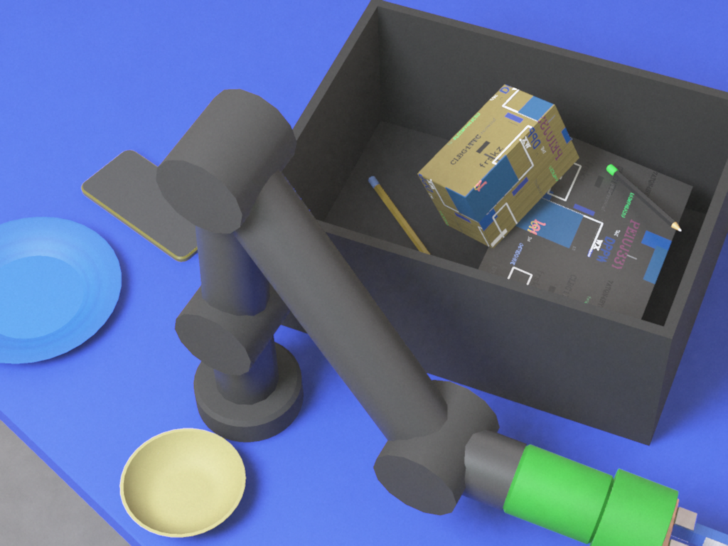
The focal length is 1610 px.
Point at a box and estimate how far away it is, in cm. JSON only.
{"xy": [499, 165], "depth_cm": 148.4}
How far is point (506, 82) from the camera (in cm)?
163.0
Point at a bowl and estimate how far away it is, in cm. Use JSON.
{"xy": [182, 483], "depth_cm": 147.6}
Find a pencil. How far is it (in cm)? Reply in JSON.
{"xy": [643, 197], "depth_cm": 155.8}
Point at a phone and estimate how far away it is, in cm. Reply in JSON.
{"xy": [141, 204], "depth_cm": 168.1}
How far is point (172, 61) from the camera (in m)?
1.823
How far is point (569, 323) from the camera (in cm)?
139.9
